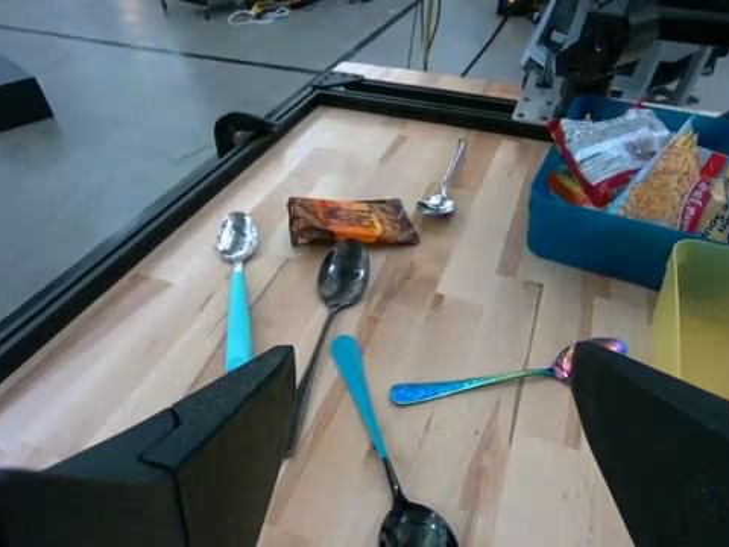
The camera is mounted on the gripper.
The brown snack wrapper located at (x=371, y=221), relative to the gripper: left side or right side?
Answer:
left
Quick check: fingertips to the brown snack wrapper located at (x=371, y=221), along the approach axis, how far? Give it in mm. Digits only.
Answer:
385
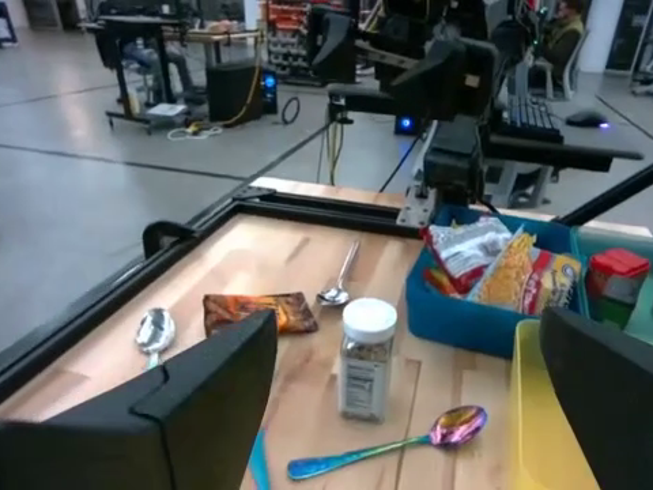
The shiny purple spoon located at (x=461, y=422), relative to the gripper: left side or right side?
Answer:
right
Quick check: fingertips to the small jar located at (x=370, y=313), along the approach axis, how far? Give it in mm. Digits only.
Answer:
226
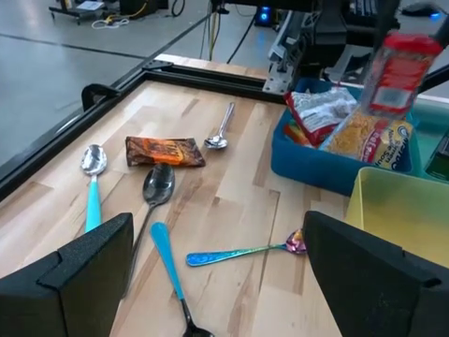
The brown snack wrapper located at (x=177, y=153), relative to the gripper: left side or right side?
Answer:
left
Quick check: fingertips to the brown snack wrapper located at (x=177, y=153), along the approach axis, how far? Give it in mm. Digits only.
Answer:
377
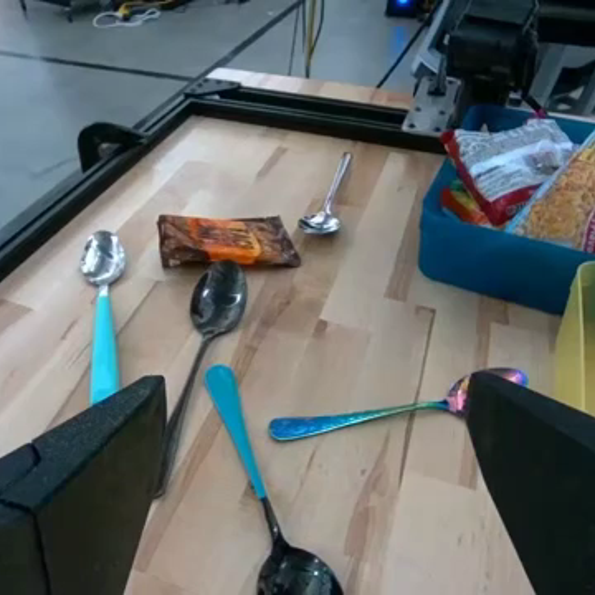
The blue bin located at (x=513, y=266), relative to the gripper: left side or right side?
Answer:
right
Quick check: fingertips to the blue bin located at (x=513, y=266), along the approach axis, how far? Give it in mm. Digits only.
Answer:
311
